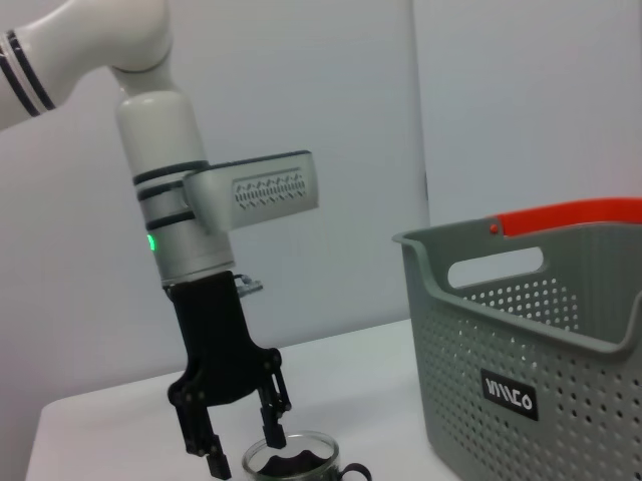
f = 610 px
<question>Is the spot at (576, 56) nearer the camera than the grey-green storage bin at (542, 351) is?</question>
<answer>No.</answer>
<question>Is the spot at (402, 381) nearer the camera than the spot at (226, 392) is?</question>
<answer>No.</answer>
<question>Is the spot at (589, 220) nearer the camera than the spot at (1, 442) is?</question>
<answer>Yes.</answer>
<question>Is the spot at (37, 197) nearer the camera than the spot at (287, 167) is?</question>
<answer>No.</answer>
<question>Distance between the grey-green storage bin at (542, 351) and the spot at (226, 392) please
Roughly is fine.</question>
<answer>24 centimetres.</answer>
